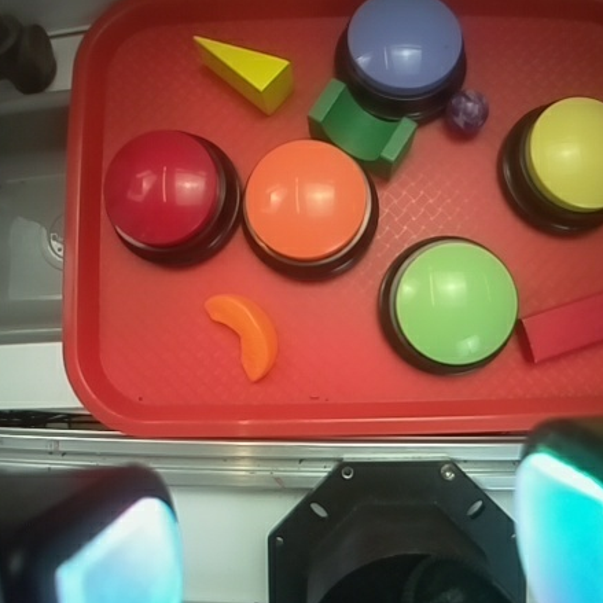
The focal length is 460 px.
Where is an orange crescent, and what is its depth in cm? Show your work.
Pixel: (246, 335)
Edges: (224, 294), (271, 368)
Size in pixels = sqrt((271 - 224)^2 + (368 - 294)^2) = 88 px
Real size ≈ 5.4 cm
Depth = focal length * real size / size in pixels = 460 * 5.4 / 88 = 28.2 cm
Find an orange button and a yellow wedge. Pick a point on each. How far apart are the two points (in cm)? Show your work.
Orange button: pixel (308, 206), depth ≈ 25.6 cm
Yellow wedge: pixel (249, 72), depth ≈ 26.4 cm
Offset across the image ≈ 9.2 cm
Depth offset = 26.4 - 25.6 = 0.8 cm
Total distance = sqrt(offset across the image^2 + depth offset^2) = sqrt(9.2^2 + 0.8^2) = 9.2 cm
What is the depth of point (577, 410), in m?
0.284
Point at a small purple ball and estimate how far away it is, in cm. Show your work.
Pixel: (464, 110)
Edges: (452, 127), (483, 96)
Size in pixels = sqrt((483 - 452)^2 + (127 - 96)^2) = 44 px
Real size ≈ 2.5 cm
Depth = focal length * real size / size in pixels = 460 * 2.5 / 44 = 26.1 cm
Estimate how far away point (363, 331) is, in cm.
28.9
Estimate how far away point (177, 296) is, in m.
0.287
